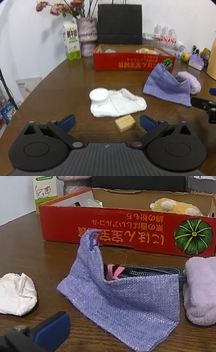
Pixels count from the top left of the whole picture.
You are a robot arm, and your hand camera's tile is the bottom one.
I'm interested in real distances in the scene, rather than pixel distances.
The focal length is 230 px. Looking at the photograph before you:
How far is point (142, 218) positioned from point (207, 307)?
0.649ft

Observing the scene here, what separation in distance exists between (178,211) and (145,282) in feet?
0.89

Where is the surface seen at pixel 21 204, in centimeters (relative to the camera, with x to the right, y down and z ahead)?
(-36.6, -24.0, 89.1)

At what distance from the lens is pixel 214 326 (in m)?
0.20

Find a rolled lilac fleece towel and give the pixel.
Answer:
[211, 290]

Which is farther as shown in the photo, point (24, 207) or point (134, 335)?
point (24, 207)

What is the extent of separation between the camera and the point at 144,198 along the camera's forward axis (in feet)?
1.83

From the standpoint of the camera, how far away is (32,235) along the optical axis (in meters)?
0.49

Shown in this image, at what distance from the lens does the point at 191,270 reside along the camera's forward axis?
0.23m

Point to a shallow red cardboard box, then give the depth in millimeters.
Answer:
(130, 228), 366 millimeters

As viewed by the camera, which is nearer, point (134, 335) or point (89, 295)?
point (134, 335)

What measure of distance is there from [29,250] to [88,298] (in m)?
0.21

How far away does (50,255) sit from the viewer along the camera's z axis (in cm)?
38.5

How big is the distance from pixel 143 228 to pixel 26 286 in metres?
0.20

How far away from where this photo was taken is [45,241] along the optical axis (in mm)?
447

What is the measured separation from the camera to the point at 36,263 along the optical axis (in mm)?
360

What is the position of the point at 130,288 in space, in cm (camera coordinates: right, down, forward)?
(2.0, 2.2, 20.4)

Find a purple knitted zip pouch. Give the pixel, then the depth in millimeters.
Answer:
(126, 296), 209 millimeters

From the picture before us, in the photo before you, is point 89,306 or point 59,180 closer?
point 89,306

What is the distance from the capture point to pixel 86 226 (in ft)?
1.30
